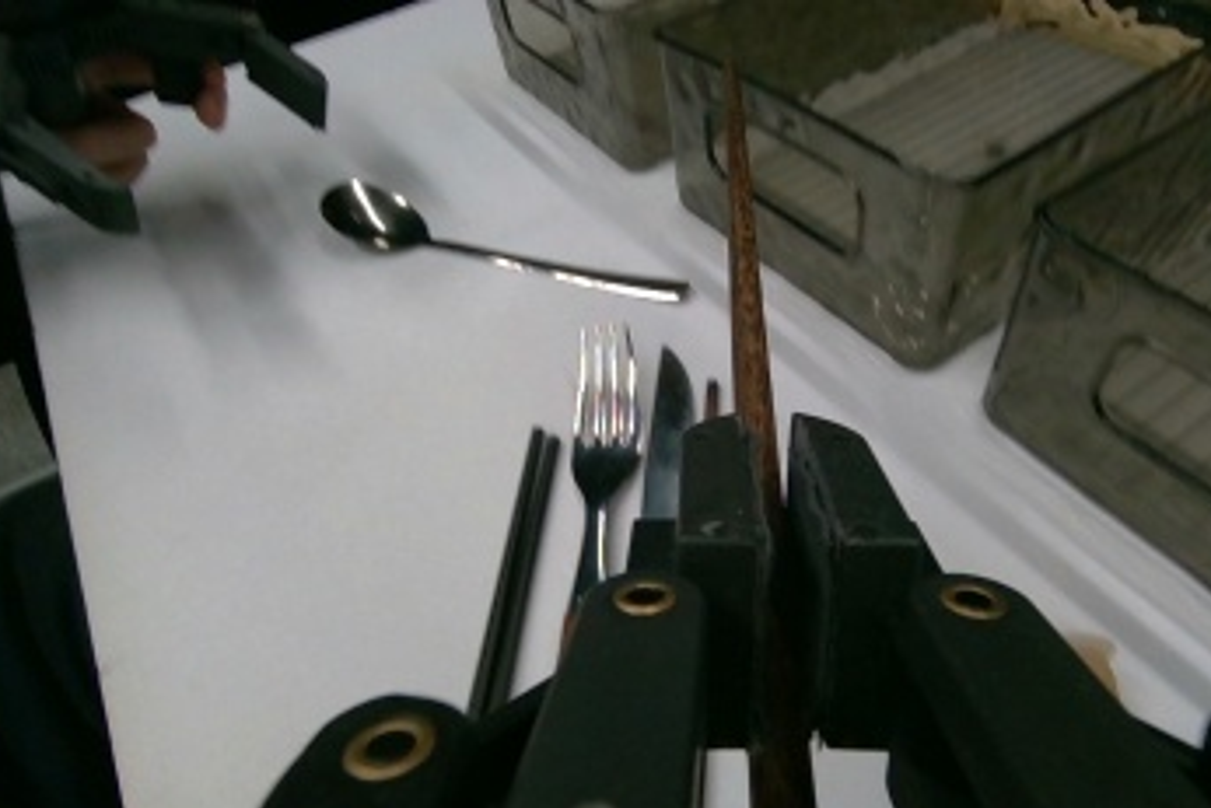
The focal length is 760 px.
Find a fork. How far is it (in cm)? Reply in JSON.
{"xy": [603, 428], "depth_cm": 26.2}
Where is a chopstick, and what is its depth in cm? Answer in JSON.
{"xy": [533, 498], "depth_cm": 24.8}
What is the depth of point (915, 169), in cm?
21.5
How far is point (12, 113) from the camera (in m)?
0.25
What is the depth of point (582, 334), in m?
0.30
